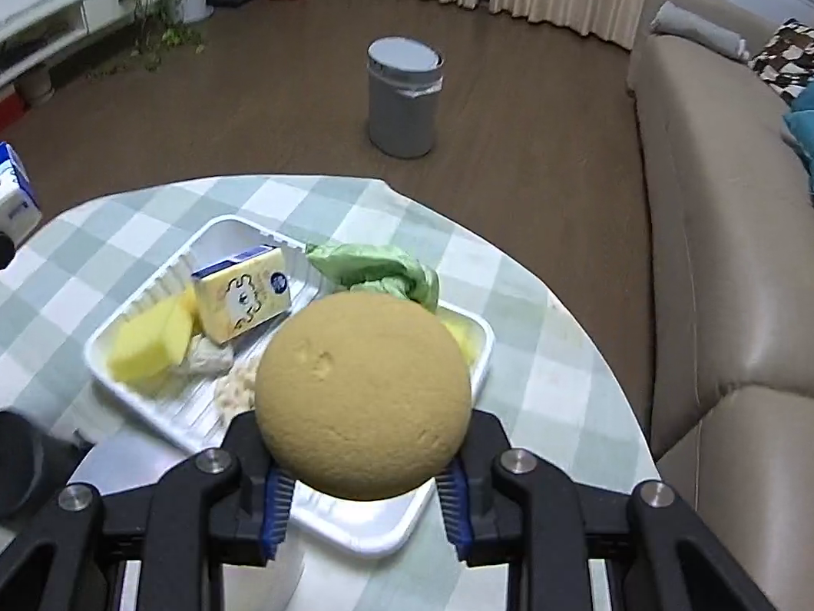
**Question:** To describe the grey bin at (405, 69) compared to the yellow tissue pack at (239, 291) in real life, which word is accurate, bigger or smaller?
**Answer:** bigger

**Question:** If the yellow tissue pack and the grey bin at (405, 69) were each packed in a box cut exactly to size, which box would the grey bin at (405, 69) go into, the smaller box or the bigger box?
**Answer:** the bigger box

